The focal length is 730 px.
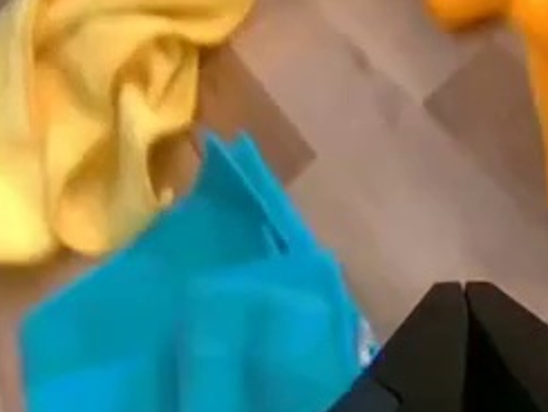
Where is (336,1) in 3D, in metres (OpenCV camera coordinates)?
(0.030, -0.094, 0.333)

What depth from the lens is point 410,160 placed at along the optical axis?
27.1cm

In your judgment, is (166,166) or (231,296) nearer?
(231,296)

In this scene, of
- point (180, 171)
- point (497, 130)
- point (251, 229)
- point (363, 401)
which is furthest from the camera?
point (180, 171)

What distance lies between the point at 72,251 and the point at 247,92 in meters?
0.114

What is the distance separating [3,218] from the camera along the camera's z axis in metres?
0.364

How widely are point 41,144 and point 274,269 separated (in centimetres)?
15.2

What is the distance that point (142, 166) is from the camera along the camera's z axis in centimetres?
34.1

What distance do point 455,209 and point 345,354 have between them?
63 mm

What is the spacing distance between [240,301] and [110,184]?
11.8cm

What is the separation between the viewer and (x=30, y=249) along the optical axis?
1.184 ft

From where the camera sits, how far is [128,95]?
349 mm

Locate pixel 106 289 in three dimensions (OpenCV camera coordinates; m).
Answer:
(-0.069, 0.035, 0.326)

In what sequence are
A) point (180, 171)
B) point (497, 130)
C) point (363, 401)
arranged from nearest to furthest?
1. point (363, 401)
2. point (497, 130)
3. point (180, 171)

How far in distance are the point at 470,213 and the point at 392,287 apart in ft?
0.123

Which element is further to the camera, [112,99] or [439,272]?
[112,99]

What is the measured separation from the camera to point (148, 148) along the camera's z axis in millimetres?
367

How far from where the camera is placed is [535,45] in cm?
21.7

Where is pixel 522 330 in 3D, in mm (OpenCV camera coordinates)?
(30, 15, 83)

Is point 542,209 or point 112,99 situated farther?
point 112,99

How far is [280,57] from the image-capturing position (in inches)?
13.38

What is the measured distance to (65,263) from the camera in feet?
1.210
